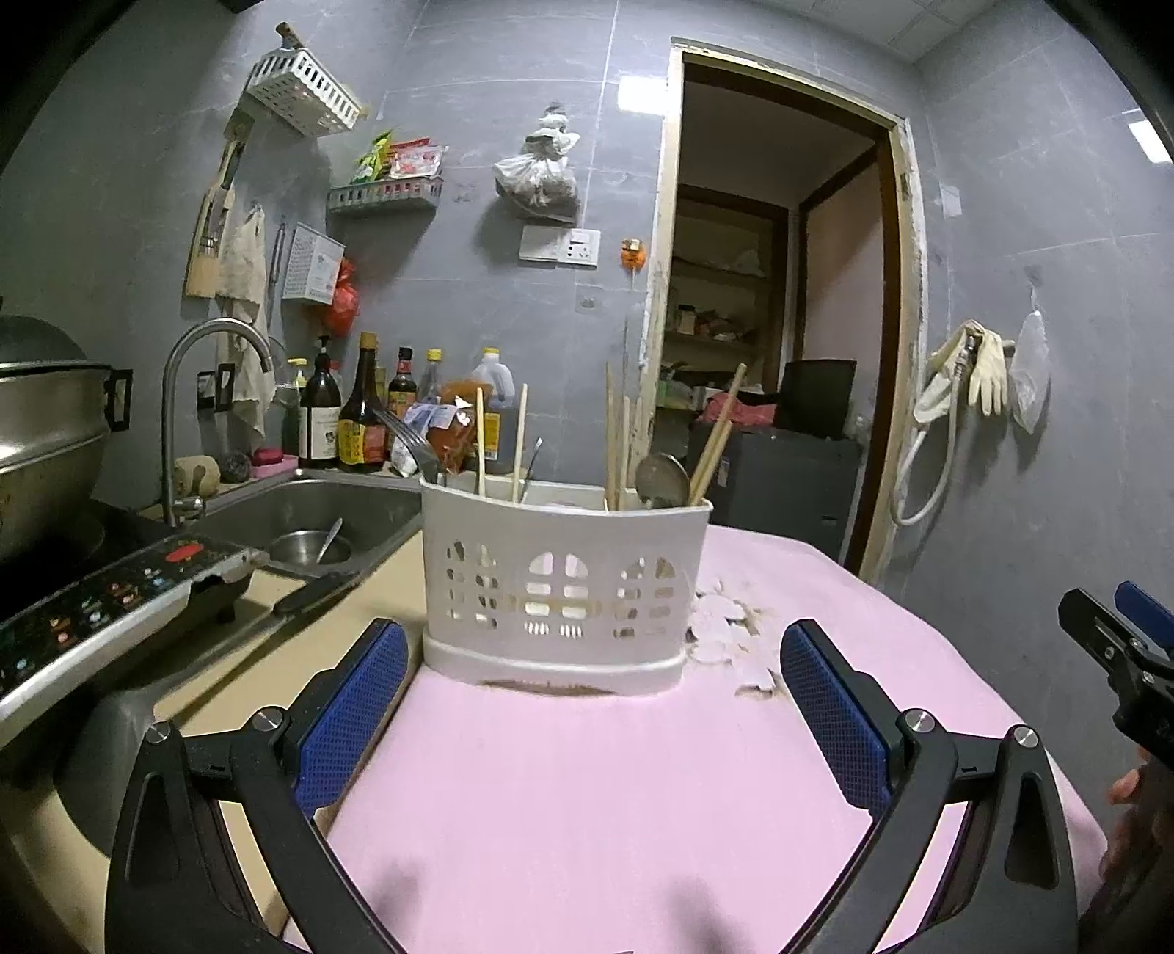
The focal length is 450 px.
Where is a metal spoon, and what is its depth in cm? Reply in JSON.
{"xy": [660, 478], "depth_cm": 29.4}
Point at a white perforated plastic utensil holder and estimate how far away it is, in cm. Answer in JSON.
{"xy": [566, 588], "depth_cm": 26.0}
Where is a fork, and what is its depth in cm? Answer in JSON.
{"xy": [411, 440], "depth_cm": 28.5}
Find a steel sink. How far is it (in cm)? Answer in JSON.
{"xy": [309, 514], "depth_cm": 69.8}
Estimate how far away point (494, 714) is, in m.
0.244
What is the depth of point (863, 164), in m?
1.156
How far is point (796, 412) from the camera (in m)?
1.660
